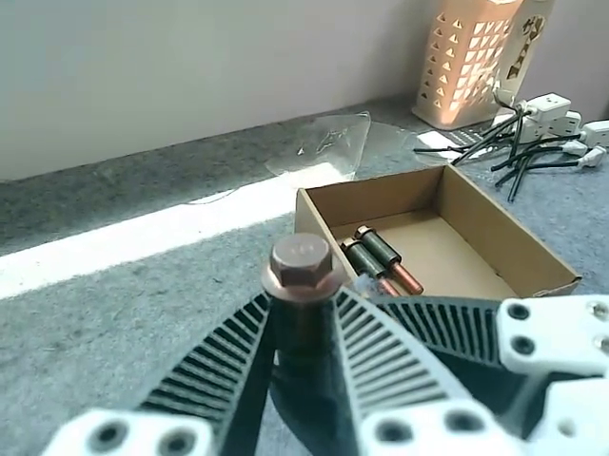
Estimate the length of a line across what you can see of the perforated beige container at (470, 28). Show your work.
True size ≈ 9.6 cm
Edges: (427, 52), (498, 68)
Size in pixels = √((498 − 427)² + (68 − 52)²) = 73 px
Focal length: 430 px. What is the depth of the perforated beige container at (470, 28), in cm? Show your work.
Distance = focal length × true size ÷ size in pixels = 430 × 9.6 ÷ 73 = 56.5 cm
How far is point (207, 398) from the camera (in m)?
0.087
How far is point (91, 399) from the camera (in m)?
0.257
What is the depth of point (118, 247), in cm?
36.0
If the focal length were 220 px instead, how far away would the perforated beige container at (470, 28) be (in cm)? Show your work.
Distance = focal length × true size ÷ size in pixels = 220 × 9.6 ÷ 73 = 28.9 cm
